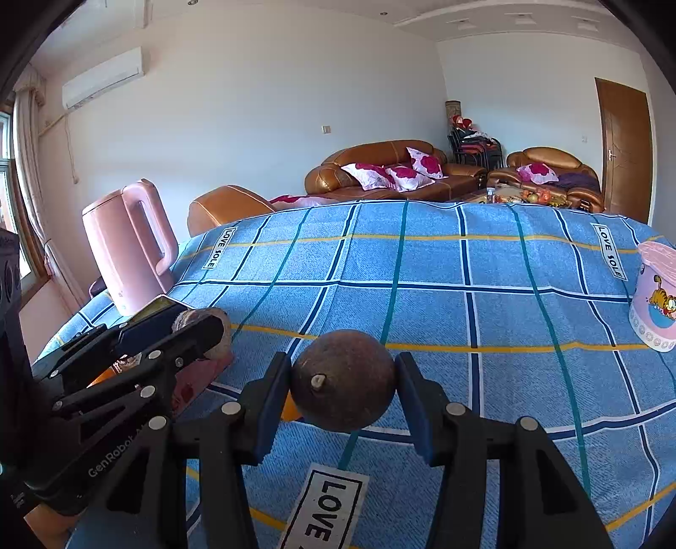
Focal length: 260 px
Is the spot at [492, 237] in front of the round brown fruit at [343, 380], as seen from the camera? no
What's the depth of the spot at [246, 237] in this frame? 41.2cm
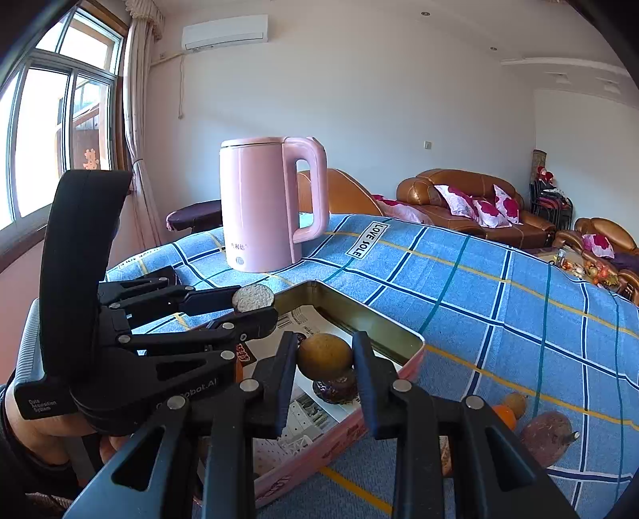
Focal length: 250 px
Is the round yellow-brown fruit at [324, 355] in front of the spot at [361, 190], as seen from the camera? yes
What's the depth of the spot at [225, 74] in this frame? 151.8cm
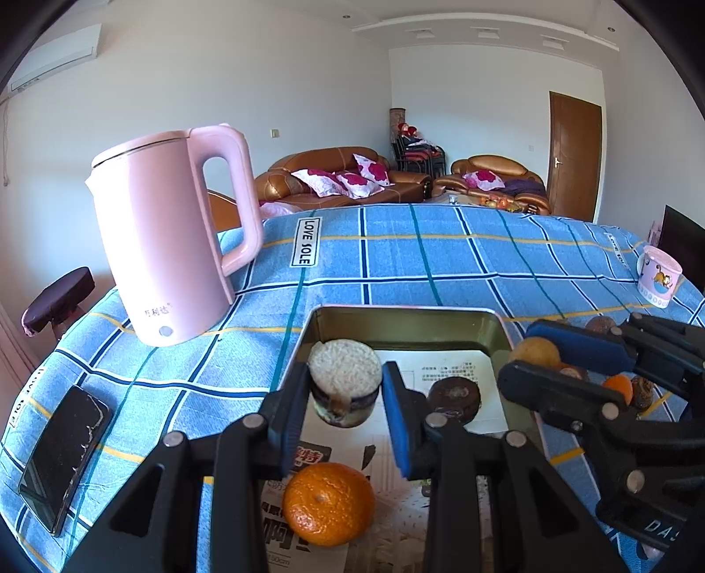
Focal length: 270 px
Is the orange mandarin at [328, 505] in front of the spot at [458, 111], as seen from the camera? yes
What's the depth of the gold-lined pink tin tray at [498, 329] in this frame? 18.0cm
